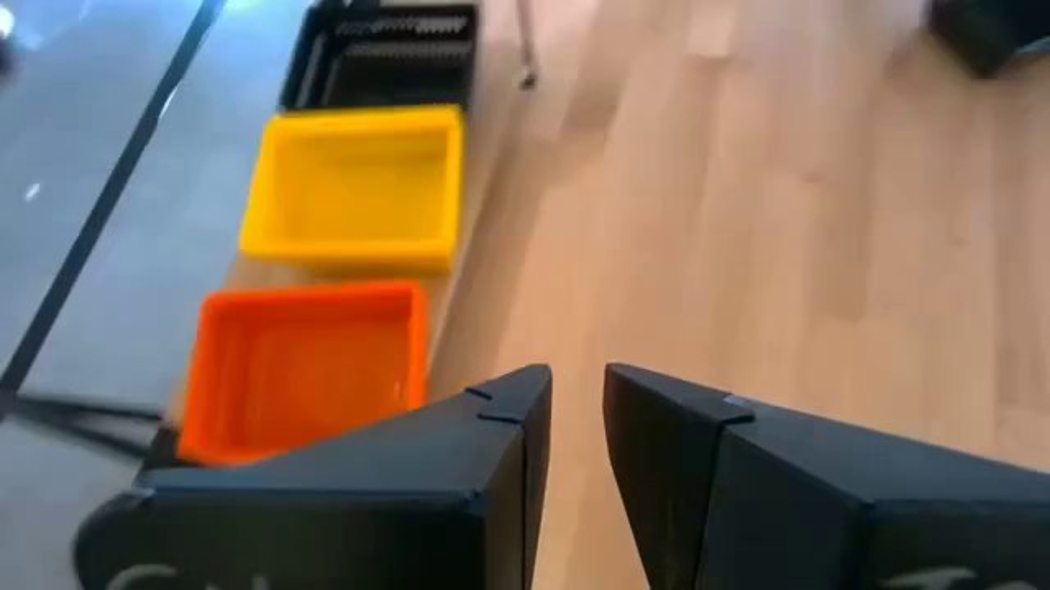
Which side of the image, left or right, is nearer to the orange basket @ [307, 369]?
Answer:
Left.
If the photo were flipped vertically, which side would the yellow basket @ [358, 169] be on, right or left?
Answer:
Left.
